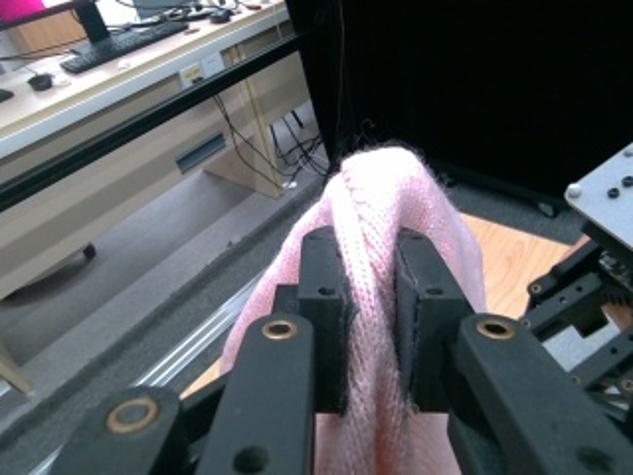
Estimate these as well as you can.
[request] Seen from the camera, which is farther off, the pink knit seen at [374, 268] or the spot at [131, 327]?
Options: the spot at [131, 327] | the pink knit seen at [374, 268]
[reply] the spot at [131, 327]
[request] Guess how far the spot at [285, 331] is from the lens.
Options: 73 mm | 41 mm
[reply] 73 mm
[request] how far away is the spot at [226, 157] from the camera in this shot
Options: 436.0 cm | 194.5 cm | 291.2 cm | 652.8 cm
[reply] 194.5 cm
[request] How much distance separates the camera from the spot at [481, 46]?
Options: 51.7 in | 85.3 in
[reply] 51.7 in
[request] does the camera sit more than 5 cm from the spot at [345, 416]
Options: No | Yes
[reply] Yes
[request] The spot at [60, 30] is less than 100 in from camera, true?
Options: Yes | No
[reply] Yes
